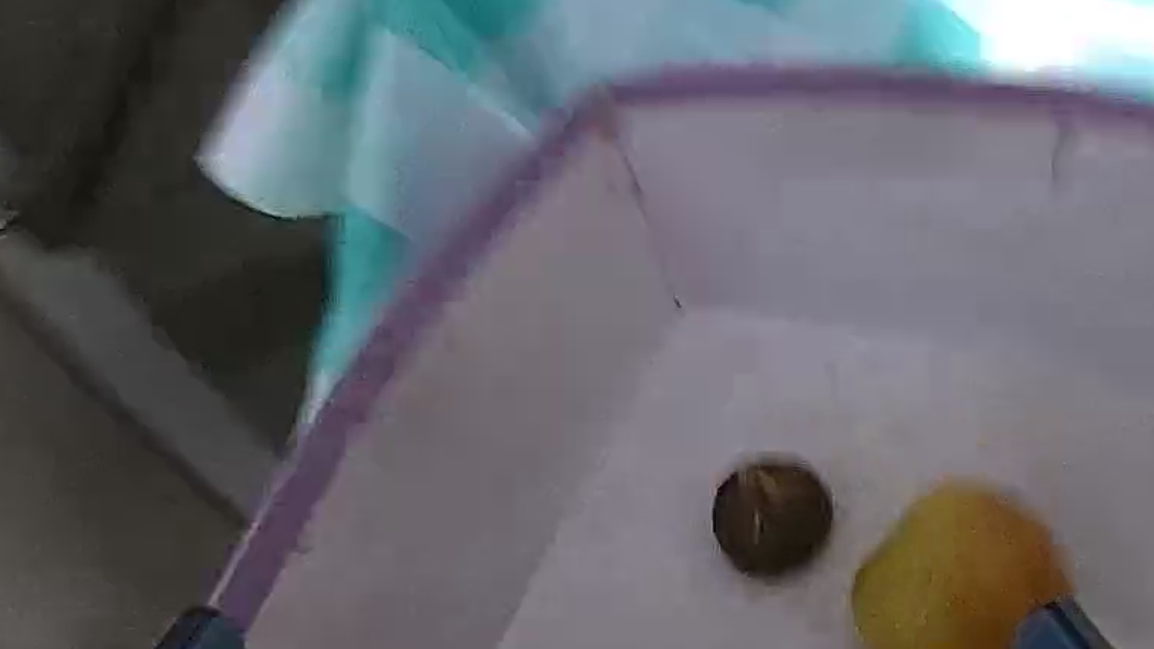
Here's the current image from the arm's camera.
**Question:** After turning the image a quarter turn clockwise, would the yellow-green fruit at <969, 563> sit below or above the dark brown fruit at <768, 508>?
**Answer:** below

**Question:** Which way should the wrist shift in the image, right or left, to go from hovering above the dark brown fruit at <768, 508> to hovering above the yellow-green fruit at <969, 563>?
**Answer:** right

